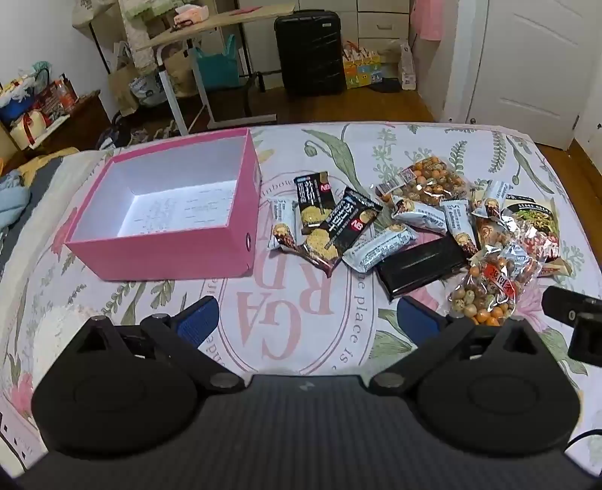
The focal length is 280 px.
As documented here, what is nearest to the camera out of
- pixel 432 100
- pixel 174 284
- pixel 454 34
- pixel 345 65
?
pixel 174 284

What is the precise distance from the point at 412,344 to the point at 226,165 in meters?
0.406

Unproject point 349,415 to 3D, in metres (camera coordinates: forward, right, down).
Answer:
(0.050, 0.009, 0.038)

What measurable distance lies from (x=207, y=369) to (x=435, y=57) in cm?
164.6

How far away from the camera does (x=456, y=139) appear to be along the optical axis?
1.719 feet

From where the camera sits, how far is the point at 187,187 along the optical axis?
508 millimetres

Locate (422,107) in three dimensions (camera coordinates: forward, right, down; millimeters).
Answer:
(1460, 704, -748)

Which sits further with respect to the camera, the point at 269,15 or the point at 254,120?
the point at 254,120

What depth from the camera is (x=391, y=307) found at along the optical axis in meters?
0.328

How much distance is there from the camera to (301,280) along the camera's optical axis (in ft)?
1.216

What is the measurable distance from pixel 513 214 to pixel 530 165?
0.240 metres

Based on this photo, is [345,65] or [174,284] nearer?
[174,284]

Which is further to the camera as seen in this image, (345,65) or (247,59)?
(345,65)

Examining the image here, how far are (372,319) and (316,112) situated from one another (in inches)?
54.91

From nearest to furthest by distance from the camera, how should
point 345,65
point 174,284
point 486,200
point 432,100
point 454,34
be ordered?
point 486,200 < point 174,284 < point 454,34 < point 432,100 < point 345,65

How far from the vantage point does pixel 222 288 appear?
0.375 meters

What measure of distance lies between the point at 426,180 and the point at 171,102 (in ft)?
3.323

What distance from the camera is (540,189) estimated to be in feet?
1.330

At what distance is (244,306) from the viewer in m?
0.353

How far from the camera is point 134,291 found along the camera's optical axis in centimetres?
38.4

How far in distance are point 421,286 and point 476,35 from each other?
50.05 inches

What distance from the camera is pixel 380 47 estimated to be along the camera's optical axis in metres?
1.501

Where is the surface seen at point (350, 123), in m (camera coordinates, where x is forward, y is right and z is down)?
(0.606, 0.104, -0.250)
